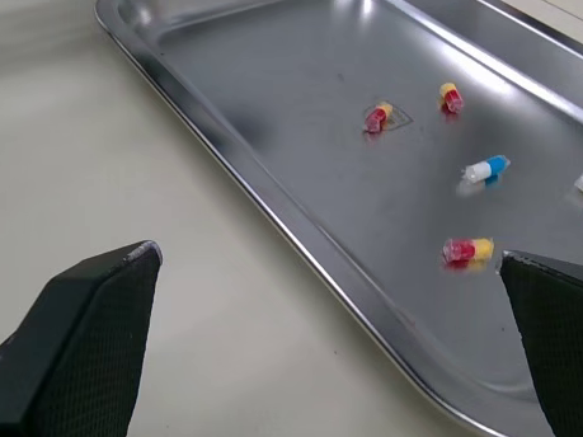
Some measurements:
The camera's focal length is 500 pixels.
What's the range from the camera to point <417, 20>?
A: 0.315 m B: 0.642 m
A: 0.315 m
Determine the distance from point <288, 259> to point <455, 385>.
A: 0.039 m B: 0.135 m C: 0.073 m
C: 0.073 m
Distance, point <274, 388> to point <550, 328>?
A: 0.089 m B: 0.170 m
A: 0.089 m
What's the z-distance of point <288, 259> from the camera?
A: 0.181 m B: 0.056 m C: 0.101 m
A: 0.181 m
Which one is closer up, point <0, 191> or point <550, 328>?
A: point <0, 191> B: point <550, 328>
B: point <550, 328>
